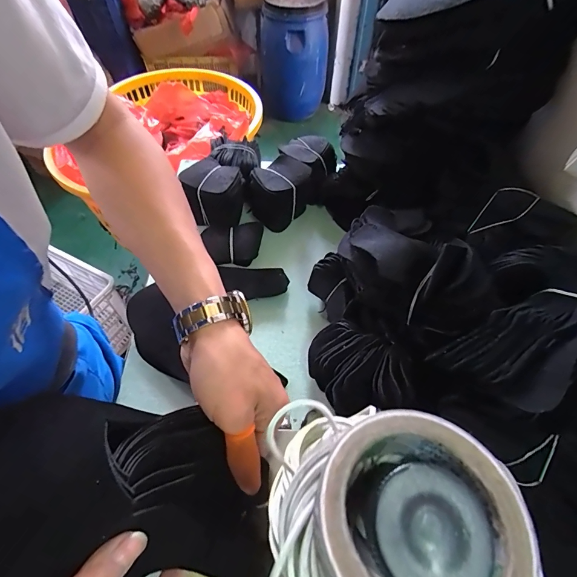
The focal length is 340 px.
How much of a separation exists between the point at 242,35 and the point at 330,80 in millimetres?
527

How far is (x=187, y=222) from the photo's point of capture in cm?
28.4

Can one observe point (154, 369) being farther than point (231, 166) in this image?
No

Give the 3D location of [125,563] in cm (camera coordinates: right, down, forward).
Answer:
(-9.4, 15.9, 19.6)

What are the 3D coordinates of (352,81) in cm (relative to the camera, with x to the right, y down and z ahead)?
(34.7, -111.5, 182.9)

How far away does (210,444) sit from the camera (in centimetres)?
23.6

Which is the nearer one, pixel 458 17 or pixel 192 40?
pixel 458 17

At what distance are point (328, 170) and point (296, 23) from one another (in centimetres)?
141.0

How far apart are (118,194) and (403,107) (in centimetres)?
33.1

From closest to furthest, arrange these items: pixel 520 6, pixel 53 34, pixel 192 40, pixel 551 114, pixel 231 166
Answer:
pixel 53 34, pixel 520 6, pixel 551 114, pixel 231 166, pixel 192 40

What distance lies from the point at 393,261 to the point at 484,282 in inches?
3.13

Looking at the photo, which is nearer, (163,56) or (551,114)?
(551,114)

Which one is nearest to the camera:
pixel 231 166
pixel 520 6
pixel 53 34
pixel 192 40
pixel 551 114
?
pixel 53 34

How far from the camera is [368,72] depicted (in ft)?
1.495

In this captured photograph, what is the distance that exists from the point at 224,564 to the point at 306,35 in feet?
6.426

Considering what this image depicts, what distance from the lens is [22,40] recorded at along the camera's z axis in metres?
0.193

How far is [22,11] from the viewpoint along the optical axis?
0.619 ft

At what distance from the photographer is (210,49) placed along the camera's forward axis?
5.751 ft

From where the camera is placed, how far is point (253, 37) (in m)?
1.806

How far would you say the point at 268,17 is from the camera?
1.645 meters

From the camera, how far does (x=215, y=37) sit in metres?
1.718

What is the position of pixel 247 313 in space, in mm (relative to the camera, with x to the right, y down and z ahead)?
(-33, 20, 274)

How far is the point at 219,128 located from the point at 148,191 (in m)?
0.644
